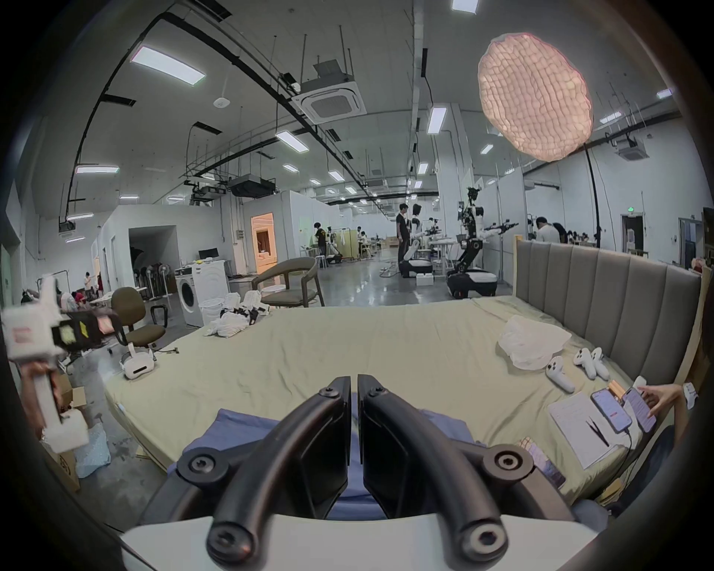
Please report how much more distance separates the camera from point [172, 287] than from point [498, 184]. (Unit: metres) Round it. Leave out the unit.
2.7
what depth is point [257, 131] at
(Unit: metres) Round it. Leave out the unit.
5.2
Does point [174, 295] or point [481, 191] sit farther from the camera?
point [174, 295]
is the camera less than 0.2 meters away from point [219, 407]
nope
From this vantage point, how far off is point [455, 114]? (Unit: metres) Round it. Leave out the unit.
4.7
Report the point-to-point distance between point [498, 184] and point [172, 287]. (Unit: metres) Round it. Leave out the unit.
9.2
